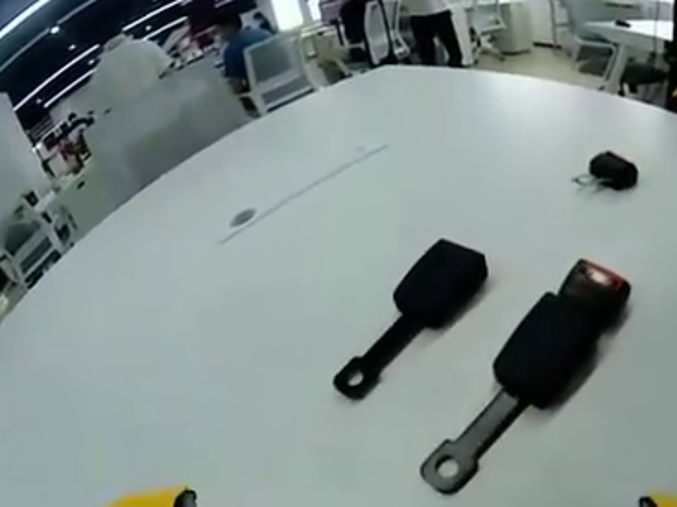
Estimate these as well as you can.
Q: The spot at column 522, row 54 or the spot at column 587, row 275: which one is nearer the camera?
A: the spot at column 587, row 275
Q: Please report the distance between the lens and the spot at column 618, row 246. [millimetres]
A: around 289 mm
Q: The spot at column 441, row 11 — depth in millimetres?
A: around 2515 mm
